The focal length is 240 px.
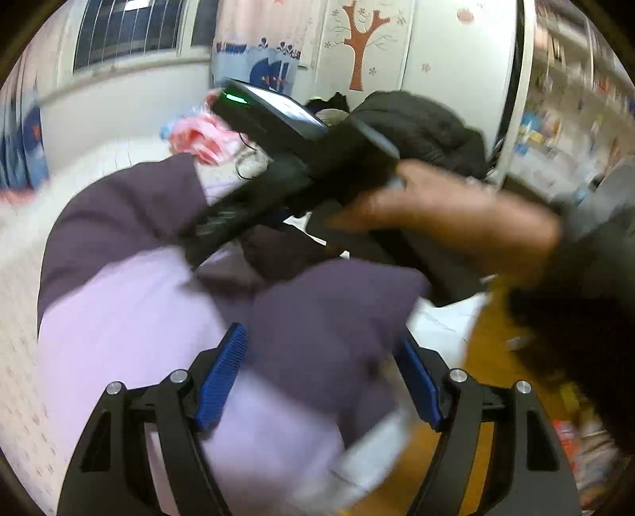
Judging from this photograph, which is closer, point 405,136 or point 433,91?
point 405,136

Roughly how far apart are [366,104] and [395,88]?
838mm

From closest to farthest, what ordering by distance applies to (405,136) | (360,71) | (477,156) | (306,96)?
(405,136) → (477,156) → (360,71) → (306,96)

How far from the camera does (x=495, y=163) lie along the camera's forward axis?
0.924 m

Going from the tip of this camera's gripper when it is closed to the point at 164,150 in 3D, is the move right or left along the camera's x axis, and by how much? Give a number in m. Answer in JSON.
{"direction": "left", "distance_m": 0.557}

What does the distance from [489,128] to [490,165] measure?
0.199 meters

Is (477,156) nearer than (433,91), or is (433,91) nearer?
(477,156)

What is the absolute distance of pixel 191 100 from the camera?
0.907m

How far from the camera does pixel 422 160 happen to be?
0.456 meters

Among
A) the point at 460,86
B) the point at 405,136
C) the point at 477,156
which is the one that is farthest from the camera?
the point at 460,86

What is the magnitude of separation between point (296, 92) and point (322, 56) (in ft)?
1.074

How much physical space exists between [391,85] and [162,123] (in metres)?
1.243

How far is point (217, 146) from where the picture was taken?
0.666 metres

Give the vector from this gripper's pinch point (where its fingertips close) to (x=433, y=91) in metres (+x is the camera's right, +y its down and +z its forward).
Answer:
(0.607, -0.953, 0.805)

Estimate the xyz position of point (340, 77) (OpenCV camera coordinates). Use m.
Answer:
(0.140, -1.194, 1.212)

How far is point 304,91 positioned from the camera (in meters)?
1.356

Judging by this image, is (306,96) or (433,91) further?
(306,96)

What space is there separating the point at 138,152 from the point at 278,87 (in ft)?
2.973

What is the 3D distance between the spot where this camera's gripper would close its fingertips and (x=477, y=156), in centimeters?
69.2

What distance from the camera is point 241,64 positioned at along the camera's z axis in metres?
0.877

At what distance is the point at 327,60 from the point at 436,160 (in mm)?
1352

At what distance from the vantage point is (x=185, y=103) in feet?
2.924

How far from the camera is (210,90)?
3.094 ft

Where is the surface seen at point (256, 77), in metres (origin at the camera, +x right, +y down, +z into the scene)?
(-0.331, -1.006, 0.986)

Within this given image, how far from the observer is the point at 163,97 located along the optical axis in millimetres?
781

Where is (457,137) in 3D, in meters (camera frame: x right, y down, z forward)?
(0.351, -0.324, 0.482)
